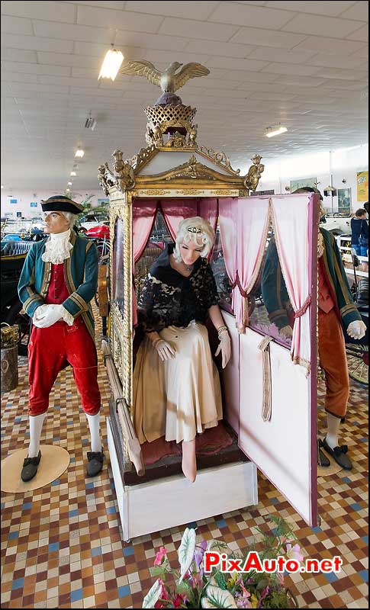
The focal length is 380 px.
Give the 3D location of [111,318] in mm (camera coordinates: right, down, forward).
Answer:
(-458, 83, 2348)

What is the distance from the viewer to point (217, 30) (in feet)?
2.28

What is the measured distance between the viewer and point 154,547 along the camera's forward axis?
1.54 meters

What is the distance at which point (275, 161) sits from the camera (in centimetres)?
713

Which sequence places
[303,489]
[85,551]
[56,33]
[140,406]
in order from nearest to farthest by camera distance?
[56,33], [303,489], [85,551], [140,406]

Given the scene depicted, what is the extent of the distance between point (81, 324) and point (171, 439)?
72 centimetres

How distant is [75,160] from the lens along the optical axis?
21.5 feet

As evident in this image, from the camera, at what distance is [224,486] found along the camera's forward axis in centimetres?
168

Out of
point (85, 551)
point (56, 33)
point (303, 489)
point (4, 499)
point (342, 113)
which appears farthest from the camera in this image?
point (342, 113)

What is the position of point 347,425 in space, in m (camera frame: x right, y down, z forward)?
(0.98, 0.72, 2.28)

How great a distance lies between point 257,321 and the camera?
1479 millimetres

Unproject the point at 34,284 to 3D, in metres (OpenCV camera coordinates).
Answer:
(-0.74, -0.10, 1.87)

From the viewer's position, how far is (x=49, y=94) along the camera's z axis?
2.11 metres

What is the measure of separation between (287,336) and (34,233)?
435 cm

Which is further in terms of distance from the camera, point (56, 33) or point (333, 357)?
point (333, 357)

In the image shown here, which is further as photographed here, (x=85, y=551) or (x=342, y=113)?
(x=342, y=113)

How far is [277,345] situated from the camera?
4.21 ft

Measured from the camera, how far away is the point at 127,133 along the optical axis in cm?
426

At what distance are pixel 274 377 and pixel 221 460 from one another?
0.60 m

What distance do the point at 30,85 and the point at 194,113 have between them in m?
0.82

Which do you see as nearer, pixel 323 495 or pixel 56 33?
pixel 56 33

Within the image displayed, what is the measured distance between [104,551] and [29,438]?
0.68 m

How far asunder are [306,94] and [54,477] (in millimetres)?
2658
